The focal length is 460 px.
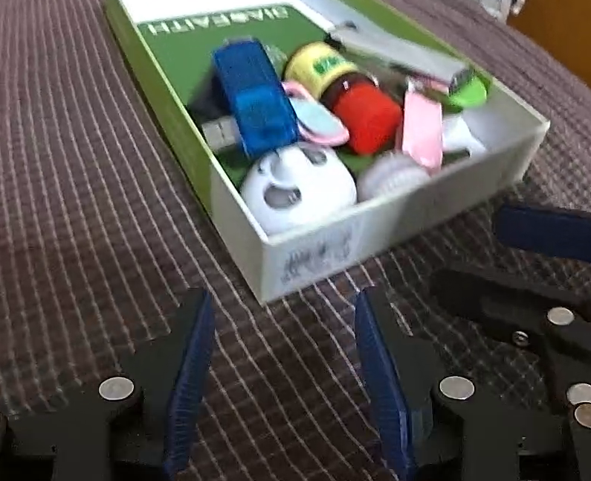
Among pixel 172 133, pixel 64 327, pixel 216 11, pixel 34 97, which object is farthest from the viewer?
pixel 216 11

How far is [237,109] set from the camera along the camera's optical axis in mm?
164

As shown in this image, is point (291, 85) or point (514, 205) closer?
point (514, 205)

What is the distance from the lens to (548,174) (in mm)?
209

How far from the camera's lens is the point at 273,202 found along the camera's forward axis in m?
0.156

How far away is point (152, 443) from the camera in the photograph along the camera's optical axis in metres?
0.072

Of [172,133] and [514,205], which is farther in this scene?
[172,133]

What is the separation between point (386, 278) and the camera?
0.166 metres

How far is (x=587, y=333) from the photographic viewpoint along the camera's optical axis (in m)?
0.094

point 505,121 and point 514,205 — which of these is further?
point 505,121

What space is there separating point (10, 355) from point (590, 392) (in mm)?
164

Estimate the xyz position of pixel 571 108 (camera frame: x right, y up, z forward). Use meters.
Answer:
(0.184, 0.081, 0.254)

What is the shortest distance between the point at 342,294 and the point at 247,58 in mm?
100

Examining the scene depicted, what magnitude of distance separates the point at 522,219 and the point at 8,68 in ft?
0.935

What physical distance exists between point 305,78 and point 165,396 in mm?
157

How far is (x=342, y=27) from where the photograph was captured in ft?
0.707

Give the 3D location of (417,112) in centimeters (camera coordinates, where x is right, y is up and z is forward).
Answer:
(5.4, 5.5, 18.9)

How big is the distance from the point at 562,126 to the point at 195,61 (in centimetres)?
22.1

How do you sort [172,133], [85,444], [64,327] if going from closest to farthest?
[85,444] → [64,327] → [172,133]

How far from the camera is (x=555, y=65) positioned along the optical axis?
28.2 centimetres

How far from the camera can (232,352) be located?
0.143 m

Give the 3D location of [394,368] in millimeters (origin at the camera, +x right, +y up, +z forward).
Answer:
(20, -26, 88)

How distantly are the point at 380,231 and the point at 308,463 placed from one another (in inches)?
3.16
